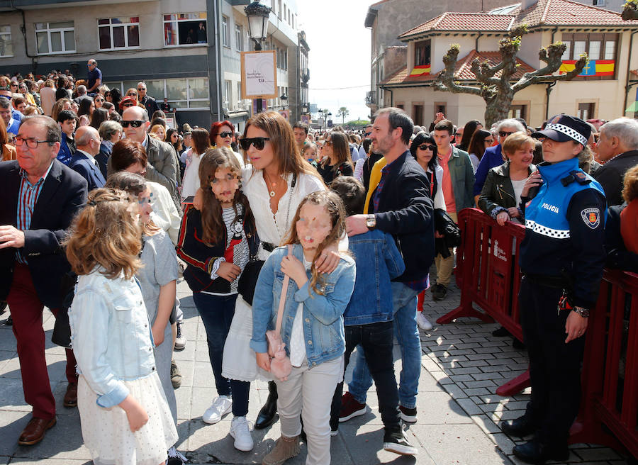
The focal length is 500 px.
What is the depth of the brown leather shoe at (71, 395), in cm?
379.9
